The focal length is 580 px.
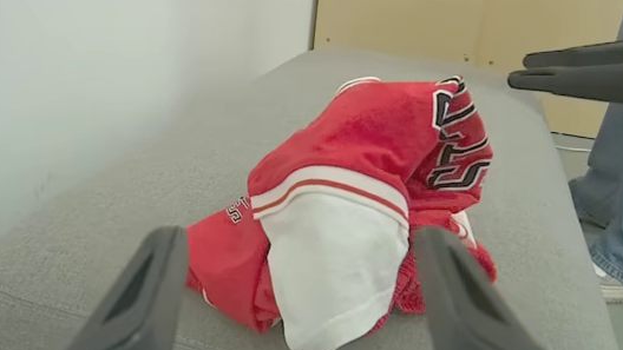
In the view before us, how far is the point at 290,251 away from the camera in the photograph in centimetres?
38.8

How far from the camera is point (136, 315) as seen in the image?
84 mm

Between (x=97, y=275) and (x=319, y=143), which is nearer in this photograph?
(x=319, y=143)

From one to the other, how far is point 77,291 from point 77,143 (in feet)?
1.862

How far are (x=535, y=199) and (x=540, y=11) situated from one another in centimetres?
119.8

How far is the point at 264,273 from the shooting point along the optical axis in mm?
410

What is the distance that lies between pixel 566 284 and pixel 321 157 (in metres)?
0.273

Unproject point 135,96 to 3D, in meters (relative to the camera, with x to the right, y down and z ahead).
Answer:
(-0.342, -0.152, 1.115)

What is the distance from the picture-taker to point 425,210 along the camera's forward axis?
423 millimetres

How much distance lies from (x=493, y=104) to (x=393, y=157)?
0.677 metres

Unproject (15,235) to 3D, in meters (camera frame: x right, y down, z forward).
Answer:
(-0.278, 0.056, 0.543)

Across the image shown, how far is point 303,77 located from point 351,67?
0.111 meters

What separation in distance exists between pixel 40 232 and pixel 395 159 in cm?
35.1

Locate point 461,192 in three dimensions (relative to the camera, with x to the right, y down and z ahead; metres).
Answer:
(0.112, 0.013, 0.440)

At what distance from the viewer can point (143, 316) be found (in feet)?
0.277

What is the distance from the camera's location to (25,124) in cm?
85.7

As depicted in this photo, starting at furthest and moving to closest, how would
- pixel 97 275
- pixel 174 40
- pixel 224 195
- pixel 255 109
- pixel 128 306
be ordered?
pixel 174 40 > pixel 255 109 > pixel 224 195 > pixel 97 275 > pixel 128 306

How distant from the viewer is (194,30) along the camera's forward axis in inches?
50.76

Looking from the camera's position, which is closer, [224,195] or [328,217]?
[328,217]

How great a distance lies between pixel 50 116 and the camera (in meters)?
0.903

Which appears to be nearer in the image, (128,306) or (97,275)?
(128,306)

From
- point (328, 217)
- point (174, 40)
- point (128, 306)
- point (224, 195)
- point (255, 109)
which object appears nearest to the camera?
point (128, 306)

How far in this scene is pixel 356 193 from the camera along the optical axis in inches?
14.48
